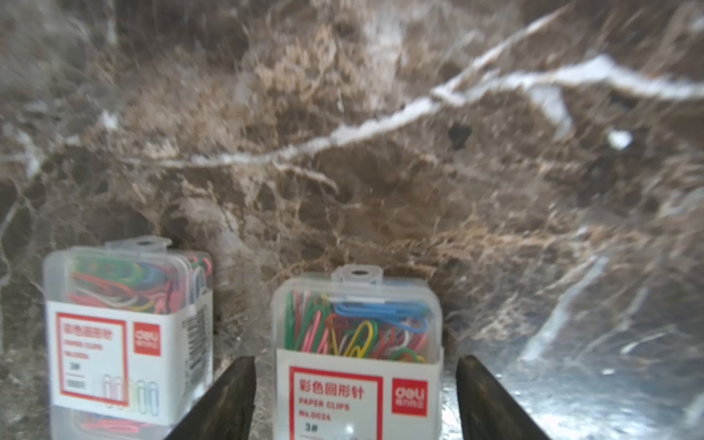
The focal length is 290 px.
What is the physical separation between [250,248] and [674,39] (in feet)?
0.51

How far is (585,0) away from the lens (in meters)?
0.09

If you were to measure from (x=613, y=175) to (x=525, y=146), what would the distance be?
0.03 metres

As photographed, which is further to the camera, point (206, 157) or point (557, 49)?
point (206, 157)

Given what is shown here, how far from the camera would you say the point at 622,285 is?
9.5 cm

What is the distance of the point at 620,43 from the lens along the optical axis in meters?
0.09

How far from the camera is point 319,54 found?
0.10 m

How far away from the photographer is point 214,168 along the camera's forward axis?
0.11m

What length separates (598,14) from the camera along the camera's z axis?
88 mm

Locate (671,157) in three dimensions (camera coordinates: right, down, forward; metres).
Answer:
(0.100, -0.019, 0.089)

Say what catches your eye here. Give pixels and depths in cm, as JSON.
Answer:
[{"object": "marble tabletop", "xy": [391, 131], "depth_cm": 10.1}, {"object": "paper clip box", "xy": [358, 398], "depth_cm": 8.6}]

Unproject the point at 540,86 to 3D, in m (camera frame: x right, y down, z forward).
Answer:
(0.062, -0.041, 0.093)

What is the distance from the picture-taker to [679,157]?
0.09m

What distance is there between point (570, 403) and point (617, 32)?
11.5 centimetres

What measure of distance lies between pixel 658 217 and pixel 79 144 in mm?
217

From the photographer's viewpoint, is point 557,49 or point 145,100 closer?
point 557,49

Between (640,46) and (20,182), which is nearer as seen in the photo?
(640,46)

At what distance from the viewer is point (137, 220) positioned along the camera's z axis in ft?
0.40
